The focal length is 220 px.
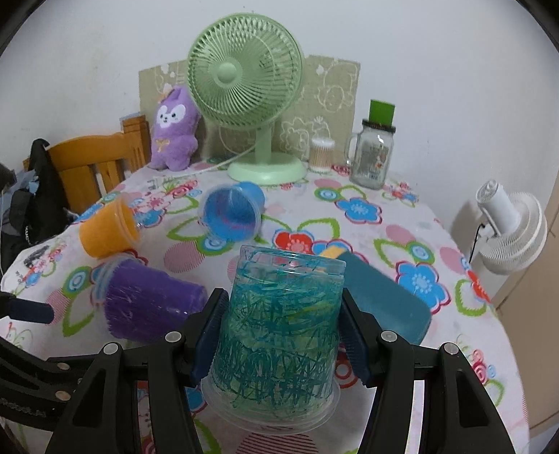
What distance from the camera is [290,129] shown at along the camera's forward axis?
20.66 inches

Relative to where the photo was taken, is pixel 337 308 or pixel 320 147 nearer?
pixel 337 308

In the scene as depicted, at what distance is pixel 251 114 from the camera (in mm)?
331

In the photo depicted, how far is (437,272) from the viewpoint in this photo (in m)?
0.241

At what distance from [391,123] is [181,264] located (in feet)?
1.449

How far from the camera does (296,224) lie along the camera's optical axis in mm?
317

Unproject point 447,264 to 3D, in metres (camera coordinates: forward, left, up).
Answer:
(0.253, -0.244, -0.052)

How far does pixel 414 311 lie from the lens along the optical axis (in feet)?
0.444

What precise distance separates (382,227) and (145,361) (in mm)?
338

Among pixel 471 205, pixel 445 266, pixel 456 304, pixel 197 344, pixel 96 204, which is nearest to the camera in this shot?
pixel 197 344

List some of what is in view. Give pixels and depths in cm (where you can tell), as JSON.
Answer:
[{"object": "plain white wall", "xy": [426, 43]}, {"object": "flowered cloth", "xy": [409, 242], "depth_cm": 29.4}, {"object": "orange wooden chair", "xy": [90, 162]}]

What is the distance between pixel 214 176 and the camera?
18.01 inches

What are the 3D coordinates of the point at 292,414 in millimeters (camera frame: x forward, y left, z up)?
(72, -6, -83)

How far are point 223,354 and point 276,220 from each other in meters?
0.246

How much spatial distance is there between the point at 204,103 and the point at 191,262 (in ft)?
0.909

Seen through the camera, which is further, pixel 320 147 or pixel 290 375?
pixel 320 147

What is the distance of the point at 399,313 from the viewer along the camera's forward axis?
135 millimetres

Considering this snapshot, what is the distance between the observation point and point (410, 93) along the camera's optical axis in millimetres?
429
